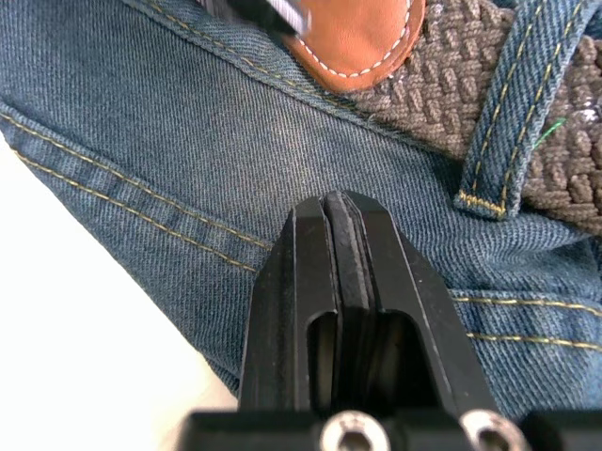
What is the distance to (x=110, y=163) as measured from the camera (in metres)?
0.10

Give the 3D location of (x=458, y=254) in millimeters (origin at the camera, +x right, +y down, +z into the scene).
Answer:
(39, 8, 92)

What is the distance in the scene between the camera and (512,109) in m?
0.09

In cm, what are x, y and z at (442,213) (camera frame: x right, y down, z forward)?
(3.8, -0.2, 9.8)

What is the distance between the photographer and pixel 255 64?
10.4 centimetres

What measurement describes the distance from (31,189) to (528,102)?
13.4 centimetres

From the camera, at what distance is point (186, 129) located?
0.10 m

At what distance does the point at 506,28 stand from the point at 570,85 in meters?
0.02

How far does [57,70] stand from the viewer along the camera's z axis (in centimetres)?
10.1

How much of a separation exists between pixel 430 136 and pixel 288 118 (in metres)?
0.04

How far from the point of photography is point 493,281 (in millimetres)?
86

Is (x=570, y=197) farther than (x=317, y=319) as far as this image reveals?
Yes

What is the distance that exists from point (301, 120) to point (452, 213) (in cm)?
4.9

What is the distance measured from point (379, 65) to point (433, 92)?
0.053 feet

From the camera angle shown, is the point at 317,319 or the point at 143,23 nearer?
the point at 317,319

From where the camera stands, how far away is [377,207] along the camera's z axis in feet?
0.26

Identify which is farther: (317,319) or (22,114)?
(22,114)

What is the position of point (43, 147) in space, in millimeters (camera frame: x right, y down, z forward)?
(-69, -20, 98)

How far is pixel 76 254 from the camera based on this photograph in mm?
100

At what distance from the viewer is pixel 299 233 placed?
0.07 metres

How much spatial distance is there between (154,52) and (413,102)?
2.91 inches
